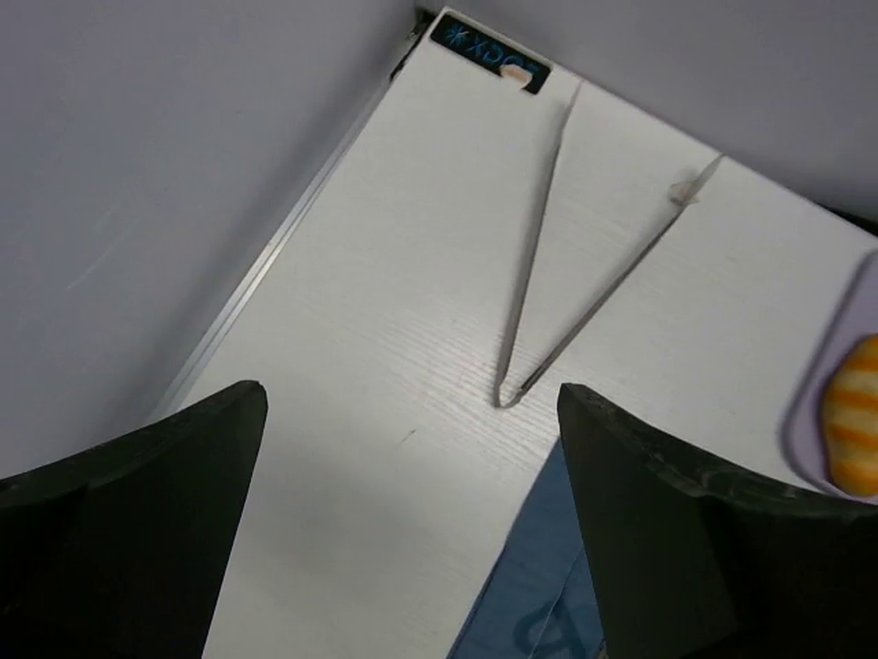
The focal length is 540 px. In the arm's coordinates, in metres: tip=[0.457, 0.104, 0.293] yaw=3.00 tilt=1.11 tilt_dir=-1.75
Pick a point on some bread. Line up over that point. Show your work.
Bread: pixel (848, 415)
Spot straight below the gripper: (398, 436)
Gap right in the image ≈ 0.337 m
Gap up in the image ≈ 0.014 m
Image right, in the arm's axes = (cos(yaw), sin(yaw)) = (cos(3.00), sin(3.00)) = (-0.990, 0.141)
Image up, in the arm's axes = (-sin(yaw), cos(yaw)) = (-0.141, -0.990)
Move = gap right × image right + gap up × image up = 0.337 × (-0.990, 0.141) + 0.014 × (-0.141, -0.990) = (-0.336, 0.034) m
Target = tip + move = (0.457, 0.104) + (-0.336, 0.034) = (0.121, 0.138) m
Length of the move = √((-0.336)² + 0.034²) = 0.338 m
Lined up before moving (within 0.02 m)? 0.338 ≥ 0.02, so no
